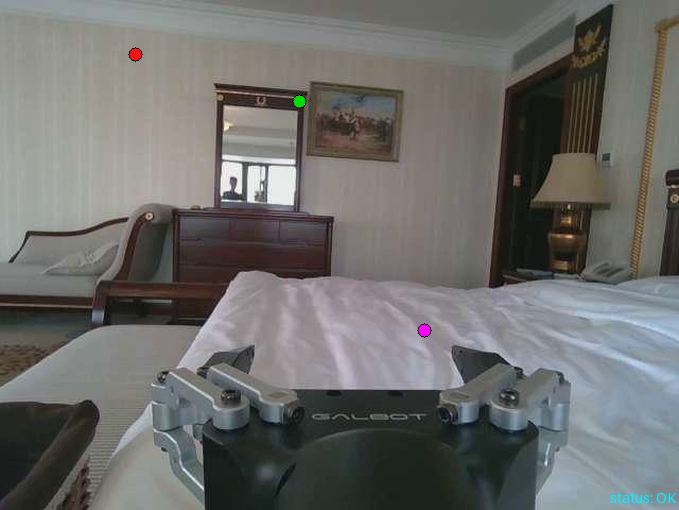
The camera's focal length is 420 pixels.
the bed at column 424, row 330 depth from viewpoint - 0.91 m
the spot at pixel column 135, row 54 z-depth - 3.23 m
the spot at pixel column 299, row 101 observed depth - 3.42 m
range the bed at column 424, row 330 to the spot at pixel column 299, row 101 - 2.94 m
